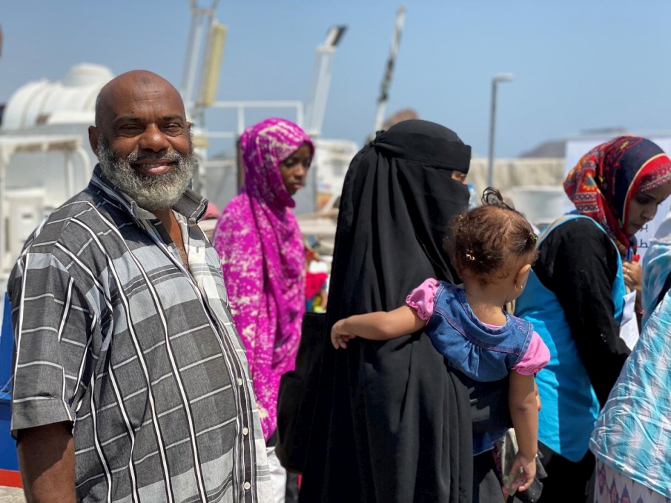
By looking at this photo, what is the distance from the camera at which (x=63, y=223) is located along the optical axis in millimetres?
1600

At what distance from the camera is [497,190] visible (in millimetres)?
2395

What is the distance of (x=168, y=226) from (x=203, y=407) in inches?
20.2

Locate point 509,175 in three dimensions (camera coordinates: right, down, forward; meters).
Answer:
(4.29, -1.88, 18.02)

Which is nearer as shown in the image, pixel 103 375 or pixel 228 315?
pixel 103 375

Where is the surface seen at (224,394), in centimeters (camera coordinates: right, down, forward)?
(-27, 34, 175)

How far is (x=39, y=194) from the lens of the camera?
30.3 ft

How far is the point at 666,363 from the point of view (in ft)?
7.09

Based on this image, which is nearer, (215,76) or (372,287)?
(372,287)

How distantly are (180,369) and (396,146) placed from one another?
37.9 inches

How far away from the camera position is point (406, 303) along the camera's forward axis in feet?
6.86

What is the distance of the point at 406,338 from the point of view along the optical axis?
2.08m

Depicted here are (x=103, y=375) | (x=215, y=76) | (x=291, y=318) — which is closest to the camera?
(x=103, y=375)

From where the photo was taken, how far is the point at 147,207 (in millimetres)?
1797

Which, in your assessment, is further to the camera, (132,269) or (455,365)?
(455,365)

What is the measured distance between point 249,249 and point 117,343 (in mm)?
1802

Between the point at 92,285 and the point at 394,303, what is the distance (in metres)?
0.87

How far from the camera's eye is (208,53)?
16406mm

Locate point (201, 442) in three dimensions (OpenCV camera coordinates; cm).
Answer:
(-31, 44, 168)

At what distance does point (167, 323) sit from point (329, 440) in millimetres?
807

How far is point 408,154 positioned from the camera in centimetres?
219

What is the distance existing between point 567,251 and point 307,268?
9.45 feet

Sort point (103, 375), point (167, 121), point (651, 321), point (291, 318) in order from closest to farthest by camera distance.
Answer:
1. point (103, 375)
2. point (167, 121)
3. point (651, 321)
4. point (291, 318)
